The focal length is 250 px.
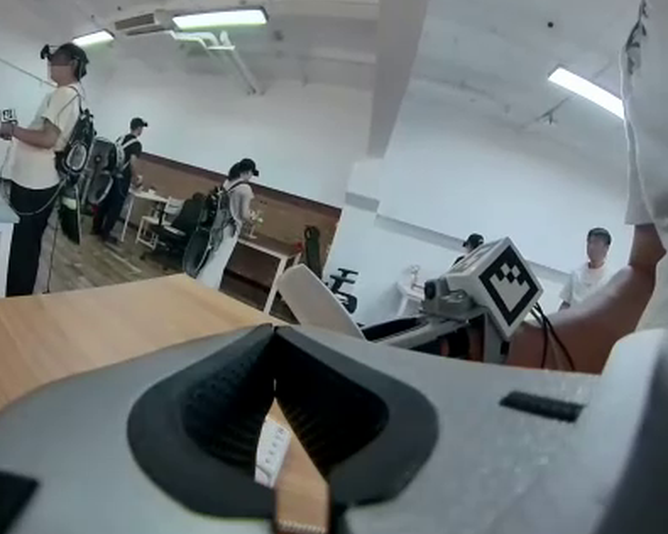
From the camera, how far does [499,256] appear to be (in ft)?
0.721

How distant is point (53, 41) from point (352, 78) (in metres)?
5.565

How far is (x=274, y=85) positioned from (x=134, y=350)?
389.5 centimetres

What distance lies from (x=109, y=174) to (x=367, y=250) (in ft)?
12.098

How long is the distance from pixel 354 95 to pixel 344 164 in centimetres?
101.5

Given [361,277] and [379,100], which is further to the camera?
[361,277]

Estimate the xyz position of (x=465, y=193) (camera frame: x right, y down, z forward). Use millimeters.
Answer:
(1701, -852, 3124)

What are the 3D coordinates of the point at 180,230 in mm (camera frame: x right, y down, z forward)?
(-2053, -424, 3008)

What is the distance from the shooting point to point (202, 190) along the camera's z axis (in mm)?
3361

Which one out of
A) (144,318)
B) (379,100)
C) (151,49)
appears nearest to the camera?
(144,318)

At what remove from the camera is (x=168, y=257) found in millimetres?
3059

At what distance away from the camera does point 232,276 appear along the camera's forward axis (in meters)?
3.458

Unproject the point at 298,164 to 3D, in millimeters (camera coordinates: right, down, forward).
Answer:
(-448, -1381, 3257)

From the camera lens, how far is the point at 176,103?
3.133 m

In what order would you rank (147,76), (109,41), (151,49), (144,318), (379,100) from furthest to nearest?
(147,76) → (151,49) → (109,41) → (379,100) → (144,318)

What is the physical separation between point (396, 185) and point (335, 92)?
5.117 feet

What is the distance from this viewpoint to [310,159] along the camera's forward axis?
324.0 centimetres

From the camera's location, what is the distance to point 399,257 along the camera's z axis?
3.334m

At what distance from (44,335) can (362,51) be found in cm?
342.3

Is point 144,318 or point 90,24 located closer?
point 144,318

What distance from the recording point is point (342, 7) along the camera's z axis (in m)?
1.742

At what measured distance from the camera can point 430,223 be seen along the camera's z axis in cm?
321.8
